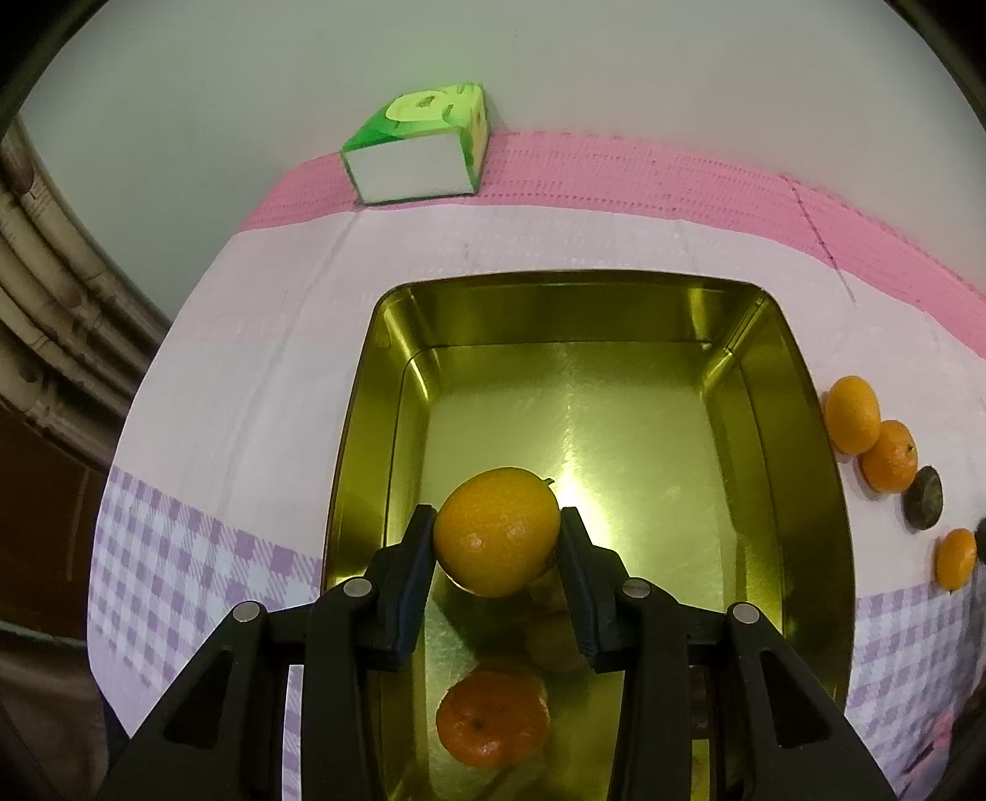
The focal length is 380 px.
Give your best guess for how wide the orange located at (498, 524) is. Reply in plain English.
The width across the orange located at (498, 524) works out to 4 centimetres.
